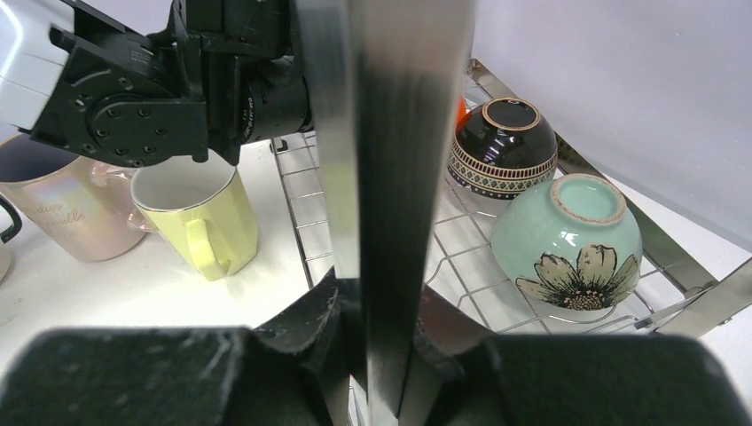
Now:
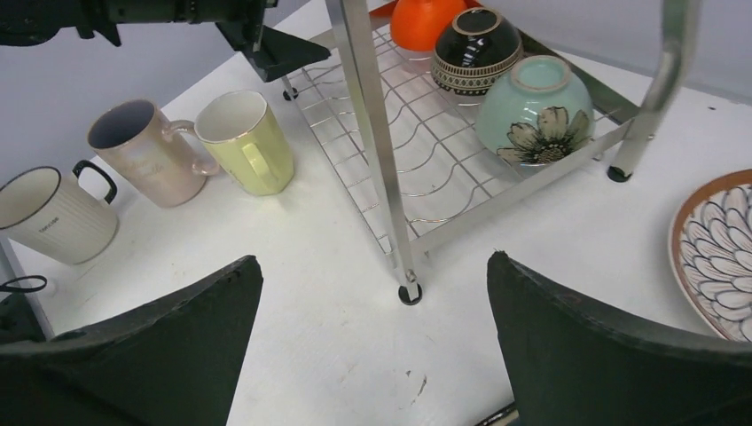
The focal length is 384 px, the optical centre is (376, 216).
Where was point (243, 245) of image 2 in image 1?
hidden
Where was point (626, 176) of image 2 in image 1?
hidden
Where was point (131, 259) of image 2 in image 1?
[6, 326]
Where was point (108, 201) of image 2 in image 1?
[5, 239]
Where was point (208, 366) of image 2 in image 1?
on the gripper
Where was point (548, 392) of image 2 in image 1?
on the gripper
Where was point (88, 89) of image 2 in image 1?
hidden
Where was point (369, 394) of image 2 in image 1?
out of view
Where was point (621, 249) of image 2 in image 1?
out of view
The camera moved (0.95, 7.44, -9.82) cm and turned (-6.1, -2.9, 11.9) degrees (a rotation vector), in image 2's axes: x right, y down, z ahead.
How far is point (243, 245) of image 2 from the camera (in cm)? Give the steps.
In image 1: hidden, so can't triangulate
Depth by eye ≈ 45.3 cm
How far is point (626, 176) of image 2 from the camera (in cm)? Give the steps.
In image 1: hidden, so can't triangulate
Depth by eye ≈ 40.0 cm
